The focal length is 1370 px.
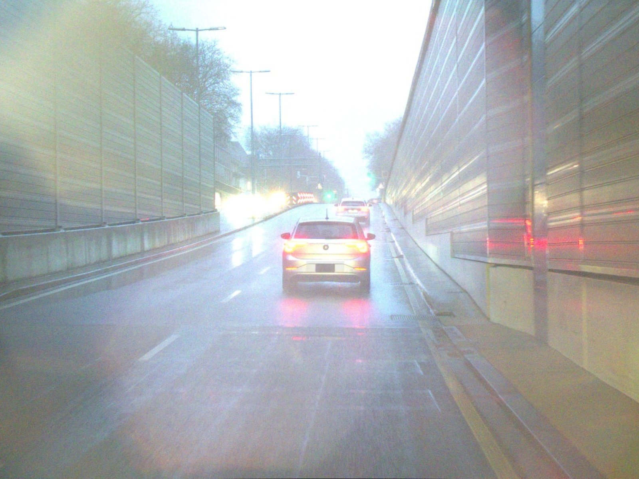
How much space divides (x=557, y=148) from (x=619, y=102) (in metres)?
3.39

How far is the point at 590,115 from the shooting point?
13137mm

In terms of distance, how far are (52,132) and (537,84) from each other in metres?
14.1

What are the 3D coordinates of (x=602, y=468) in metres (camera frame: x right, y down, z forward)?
(1.71, 1.37, 8.28)

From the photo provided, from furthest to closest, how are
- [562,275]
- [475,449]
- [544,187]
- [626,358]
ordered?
[544,187] > [562,275] > [626,358] > [475,449]

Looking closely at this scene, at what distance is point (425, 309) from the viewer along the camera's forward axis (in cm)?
2229

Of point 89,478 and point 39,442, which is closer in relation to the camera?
point 89,478

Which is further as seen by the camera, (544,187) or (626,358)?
(544,187)

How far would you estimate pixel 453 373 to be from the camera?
44.6ft

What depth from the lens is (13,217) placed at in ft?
82.4

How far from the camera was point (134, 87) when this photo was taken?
37469mm

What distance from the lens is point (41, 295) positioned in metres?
23.4

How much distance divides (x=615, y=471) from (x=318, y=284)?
17286 millimetres

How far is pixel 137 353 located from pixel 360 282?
1075 centimetres

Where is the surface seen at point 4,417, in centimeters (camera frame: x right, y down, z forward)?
(-237, 133, 1031)

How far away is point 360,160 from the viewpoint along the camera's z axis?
25.2 metres

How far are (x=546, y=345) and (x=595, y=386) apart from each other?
3.60m

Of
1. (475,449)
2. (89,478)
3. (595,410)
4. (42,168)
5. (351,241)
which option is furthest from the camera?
(42,168)

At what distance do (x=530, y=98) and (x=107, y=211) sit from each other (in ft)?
60.1

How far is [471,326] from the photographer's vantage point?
18.8m

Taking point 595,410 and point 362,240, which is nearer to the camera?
point 595,410

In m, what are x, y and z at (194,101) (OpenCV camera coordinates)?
(-4.54, -4.96, 49.66)

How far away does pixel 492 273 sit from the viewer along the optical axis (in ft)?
65.3
